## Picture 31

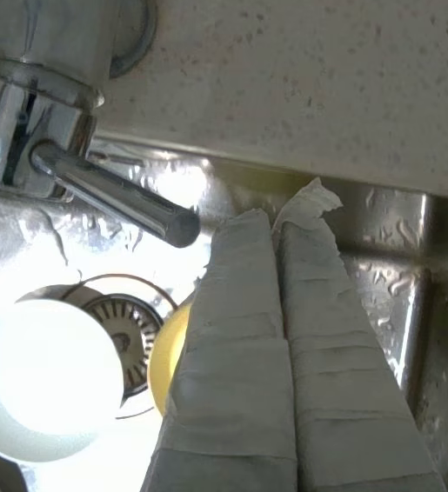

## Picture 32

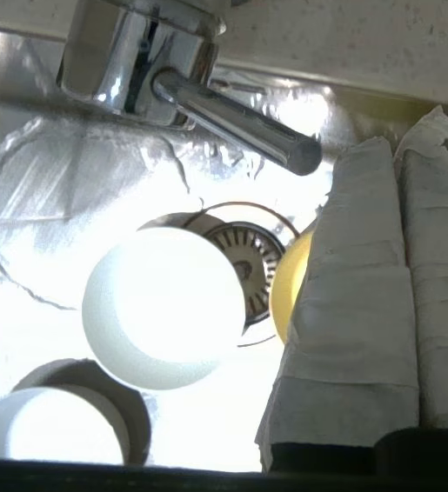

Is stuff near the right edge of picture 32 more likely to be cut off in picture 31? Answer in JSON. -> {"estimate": "no"}
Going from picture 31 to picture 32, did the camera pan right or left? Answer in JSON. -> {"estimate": "left"}
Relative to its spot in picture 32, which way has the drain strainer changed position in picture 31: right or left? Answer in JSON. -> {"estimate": "left"}
